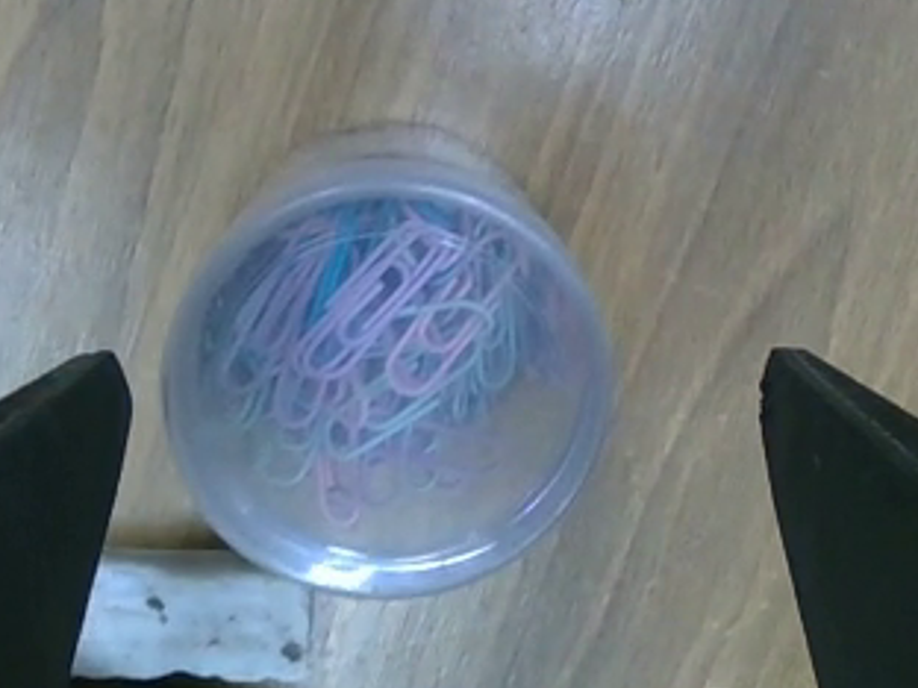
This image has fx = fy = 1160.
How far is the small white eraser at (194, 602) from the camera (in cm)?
20.7
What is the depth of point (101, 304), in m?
0.199
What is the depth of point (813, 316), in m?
0.211
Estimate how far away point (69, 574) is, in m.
0.130
